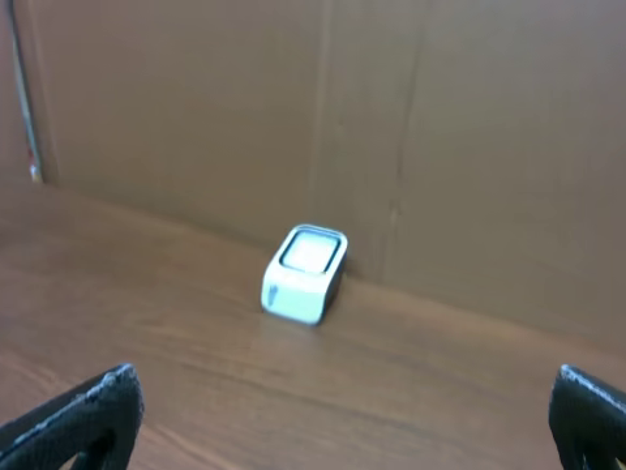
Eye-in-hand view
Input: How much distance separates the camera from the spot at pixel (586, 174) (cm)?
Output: 49.6cm.
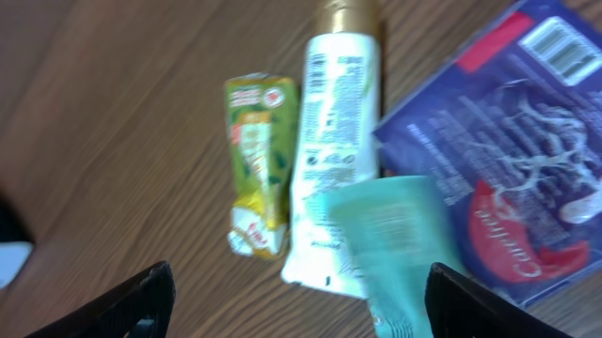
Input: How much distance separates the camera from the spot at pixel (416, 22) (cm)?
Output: 22.3cm.
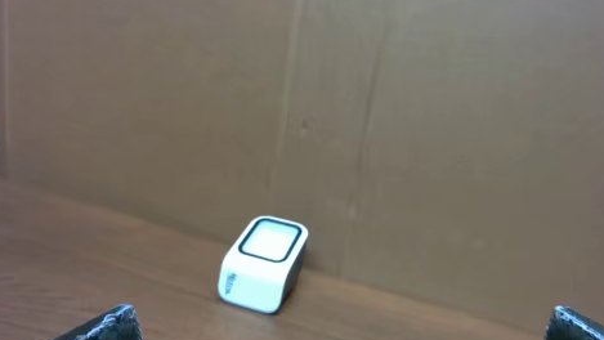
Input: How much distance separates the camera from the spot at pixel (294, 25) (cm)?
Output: 64.1cm.
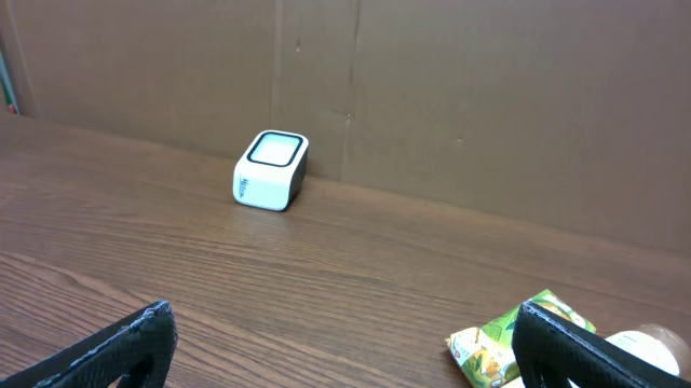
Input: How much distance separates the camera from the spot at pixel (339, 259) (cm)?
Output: 43.4cm.
